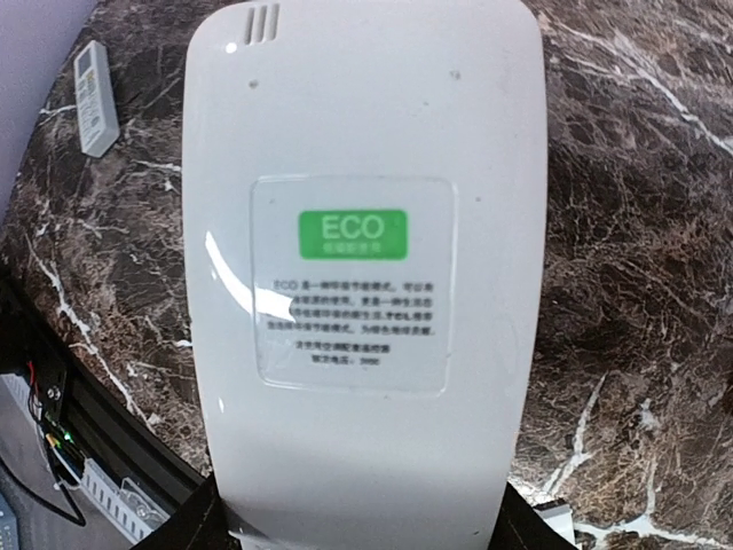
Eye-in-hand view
[request] Estimate how far from the lens the surface at (561,26) is.
[reply] ~0.182 m.
[request] How far back from the lens is the surface at (604,202)?
[reply] ~0.173 m.
[request] Which object lies further away from the lens, the surface at (112,419) or the surface at (495,446)?
[reply] The surface at (112,419).
[request] Given 0.5 m, is the surface at (38,351) nearer the camera than that? True or false?
[reply] True.
[request] What depth does the camera see the surface at (654,75) at?
[reply] ~0.163 m.
[request] How far from the surface at (561,26) is the surface at (604,202)?
[reply] ~0.113 m.
[request] Estimate the true distance between the surface at (164,342) and the surface at (654,75).
[reply] ~0.362 m.
